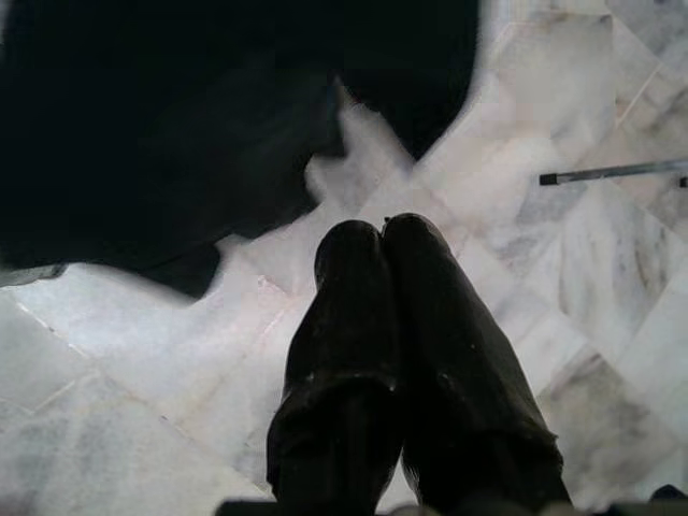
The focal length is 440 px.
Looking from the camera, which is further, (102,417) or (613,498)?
(613,498)

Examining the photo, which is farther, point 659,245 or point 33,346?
point 659,245

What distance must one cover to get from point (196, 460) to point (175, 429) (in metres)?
0.062

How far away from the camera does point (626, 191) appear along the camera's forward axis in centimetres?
93.9

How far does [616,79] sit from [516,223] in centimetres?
39.8

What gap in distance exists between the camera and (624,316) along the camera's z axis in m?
0.942

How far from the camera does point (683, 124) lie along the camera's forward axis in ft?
3.224

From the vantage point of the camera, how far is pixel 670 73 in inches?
38.12

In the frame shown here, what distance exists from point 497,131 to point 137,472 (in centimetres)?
86.4

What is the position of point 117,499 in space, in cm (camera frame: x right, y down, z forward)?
(-34.6, 37.5, 66.6)

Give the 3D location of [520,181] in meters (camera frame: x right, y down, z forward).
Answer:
(0.352, -0.146, 0.863)

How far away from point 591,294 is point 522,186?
11.06 inches

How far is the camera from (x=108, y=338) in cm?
65.2

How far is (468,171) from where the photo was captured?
2.724 feet

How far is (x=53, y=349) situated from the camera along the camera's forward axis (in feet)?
2.074

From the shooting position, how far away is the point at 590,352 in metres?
0.918

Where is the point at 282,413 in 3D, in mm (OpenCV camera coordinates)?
(-9, 23, 63)

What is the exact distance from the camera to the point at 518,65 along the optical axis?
2.804 ft

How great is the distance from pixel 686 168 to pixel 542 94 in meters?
0.291

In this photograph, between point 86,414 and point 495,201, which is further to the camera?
point 495,201

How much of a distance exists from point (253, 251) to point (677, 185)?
3.144 ft
